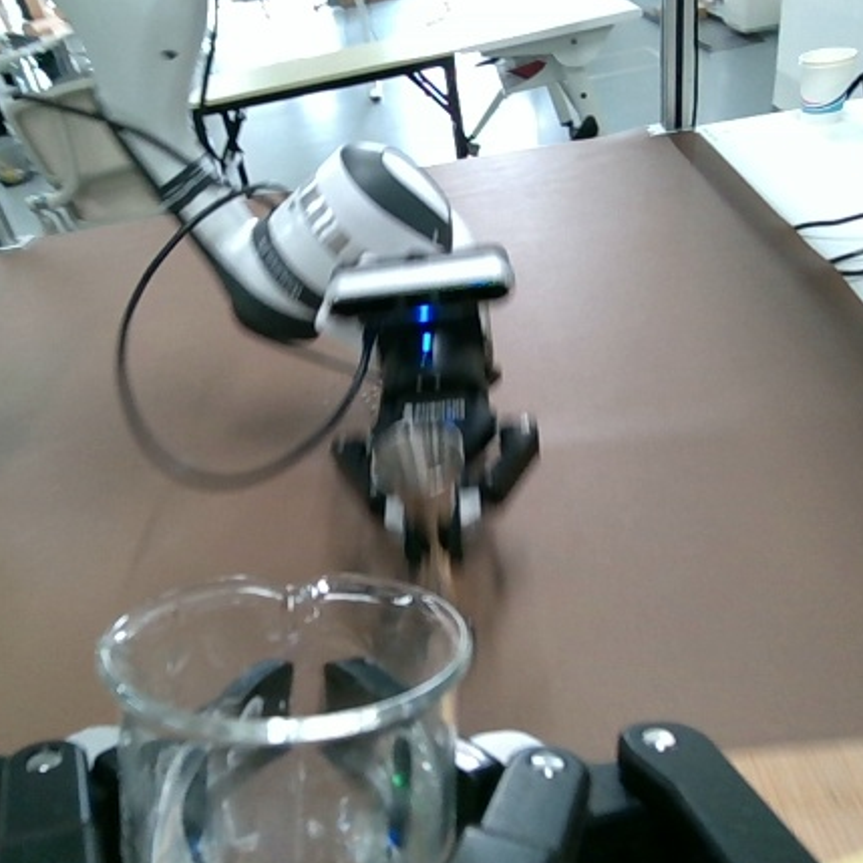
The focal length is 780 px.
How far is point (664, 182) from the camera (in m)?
1.040
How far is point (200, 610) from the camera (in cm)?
15.8
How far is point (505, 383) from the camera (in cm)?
71.8
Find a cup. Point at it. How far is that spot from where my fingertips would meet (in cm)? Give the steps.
Where the fingertips would meet: at (321, 689), depth ≈ 16.4 cm
Cup: at (284, 745), depth ≈ 10.3 cm
Forward = object depth − fingertip depth = 10.3 − 16.4 = -6.1 cm
Right of the fingertips ≈ -0.1 cm
Down from the fingertips ≈ -1.4 cm
Total distance = √(forward² + right² + down²) = √((-6.1)² + (-0.1)² + (-1.4)²) = 6.3 cm
